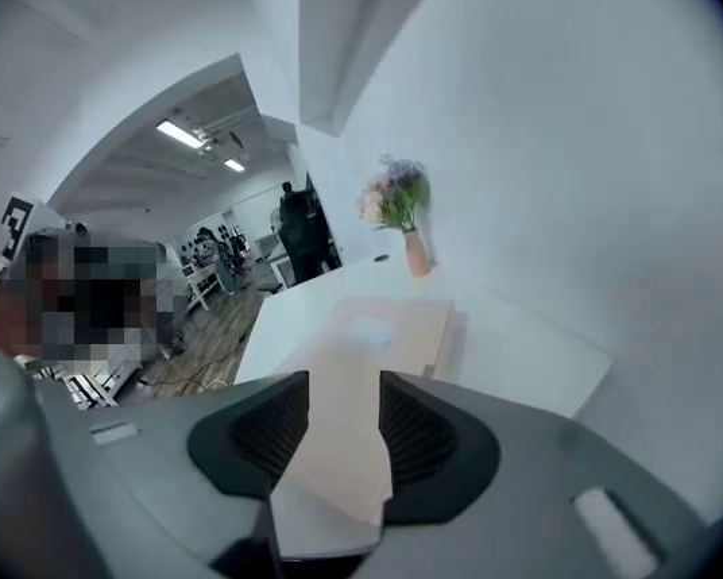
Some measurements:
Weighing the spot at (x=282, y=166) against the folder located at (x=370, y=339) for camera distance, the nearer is the folder located at (x=370, y=339).
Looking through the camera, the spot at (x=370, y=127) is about 57.4 centimeters away.
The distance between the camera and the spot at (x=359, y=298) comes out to 57.6 centimeters.
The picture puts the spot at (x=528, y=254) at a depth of 28.6 centimeters.
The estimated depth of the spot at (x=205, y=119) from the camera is 204.4 centimeters.
